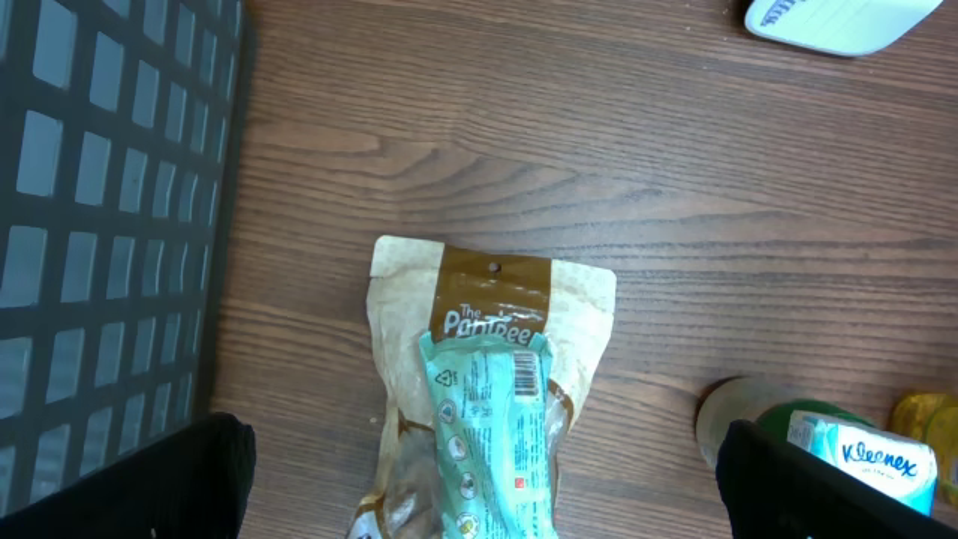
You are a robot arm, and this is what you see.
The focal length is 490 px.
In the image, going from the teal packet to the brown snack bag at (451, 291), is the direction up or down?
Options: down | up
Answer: up
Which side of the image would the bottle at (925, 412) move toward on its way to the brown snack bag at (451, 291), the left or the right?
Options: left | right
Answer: left
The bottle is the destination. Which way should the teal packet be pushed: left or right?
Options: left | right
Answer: right
